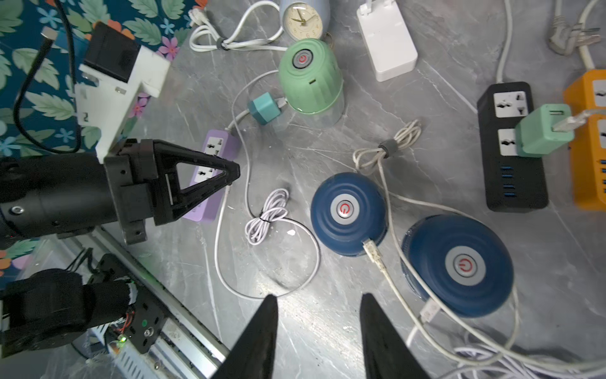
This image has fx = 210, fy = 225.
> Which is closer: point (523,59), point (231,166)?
It's point (231,166).
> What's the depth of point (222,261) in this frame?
Somewhere near 14.4 inches.
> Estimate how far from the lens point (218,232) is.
15.0 inches from the camera.
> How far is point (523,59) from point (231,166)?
approx 17.1 inches
